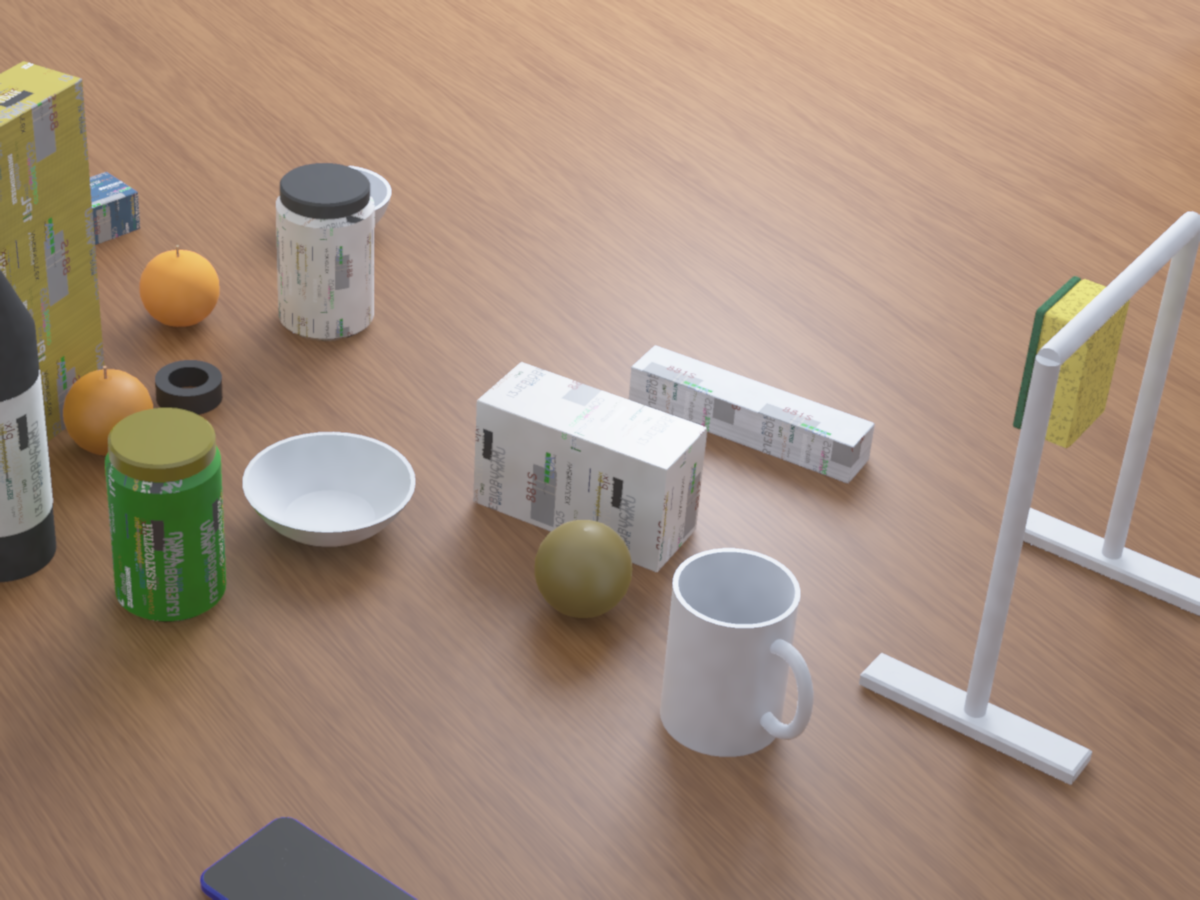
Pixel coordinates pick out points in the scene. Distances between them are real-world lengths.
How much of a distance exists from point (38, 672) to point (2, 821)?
141 millimetres

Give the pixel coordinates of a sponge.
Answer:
[1079, 368]

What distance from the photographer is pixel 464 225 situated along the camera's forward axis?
6.631ft

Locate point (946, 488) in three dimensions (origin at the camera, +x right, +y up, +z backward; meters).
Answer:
(0.270, -0.030, -1.724)

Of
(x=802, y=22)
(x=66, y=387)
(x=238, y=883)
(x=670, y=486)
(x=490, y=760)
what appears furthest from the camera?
(x=802, y=22)

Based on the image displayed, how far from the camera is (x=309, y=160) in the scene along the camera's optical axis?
6.910ft

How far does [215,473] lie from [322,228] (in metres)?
0.35

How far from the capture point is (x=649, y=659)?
5.026ft

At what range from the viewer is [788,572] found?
1.44 meters

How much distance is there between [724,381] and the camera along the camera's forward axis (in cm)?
176.6

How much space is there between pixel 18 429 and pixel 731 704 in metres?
0.52

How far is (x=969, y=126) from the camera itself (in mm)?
2257

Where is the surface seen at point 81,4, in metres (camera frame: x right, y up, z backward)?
(-0.555, 0.477, -2.366)

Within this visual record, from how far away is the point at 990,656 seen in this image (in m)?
1.45

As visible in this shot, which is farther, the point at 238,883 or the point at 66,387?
the point at 66,387

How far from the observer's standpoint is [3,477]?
1.51 meters

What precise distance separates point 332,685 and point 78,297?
396mm

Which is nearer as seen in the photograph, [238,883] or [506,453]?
[238,883]
